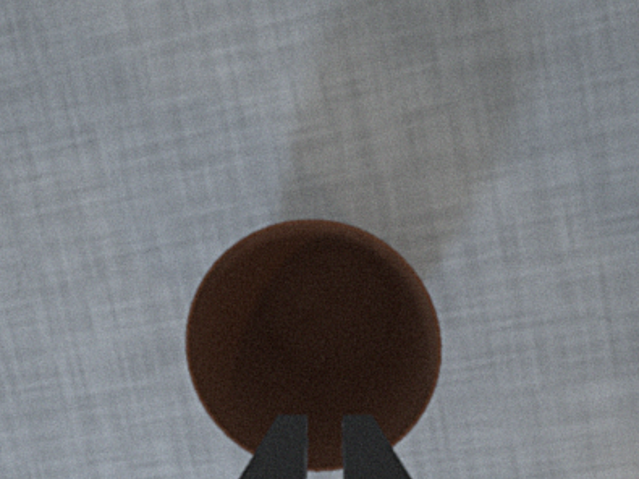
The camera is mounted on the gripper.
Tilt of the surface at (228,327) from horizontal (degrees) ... 80
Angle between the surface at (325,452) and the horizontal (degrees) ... 89
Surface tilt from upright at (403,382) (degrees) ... 8
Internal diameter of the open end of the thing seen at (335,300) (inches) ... 3.5
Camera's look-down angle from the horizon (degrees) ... 84
